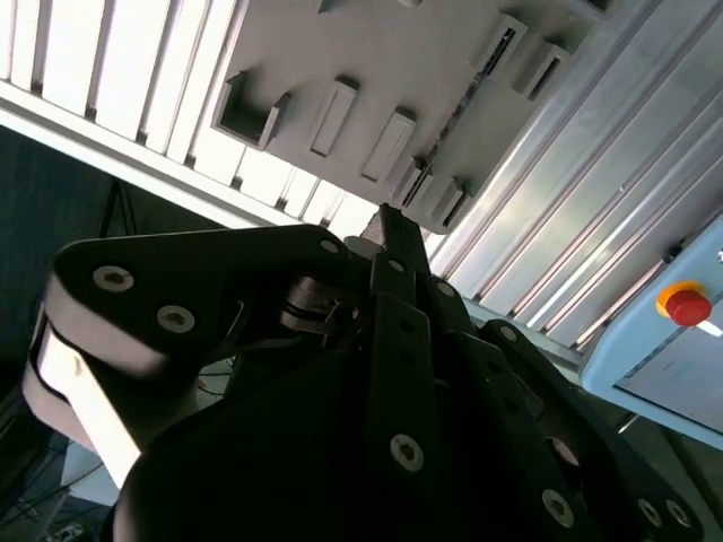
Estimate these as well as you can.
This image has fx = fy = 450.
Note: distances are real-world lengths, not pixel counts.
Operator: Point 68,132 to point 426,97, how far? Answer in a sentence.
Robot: It comes to 11.1 in.
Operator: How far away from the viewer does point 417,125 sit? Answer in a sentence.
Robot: I'd estimate 12.9 in.
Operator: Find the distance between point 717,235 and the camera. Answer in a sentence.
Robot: The camera is 13.3 in from point 717,235.
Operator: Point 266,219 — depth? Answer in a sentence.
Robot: The depth is 15.1 in.
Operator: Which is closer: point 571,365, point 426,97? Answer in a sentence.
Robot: The closer one is point 426,97.
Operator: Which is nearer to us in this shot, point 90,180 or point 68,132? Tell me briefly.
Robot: Point 68,132, by the look of it.
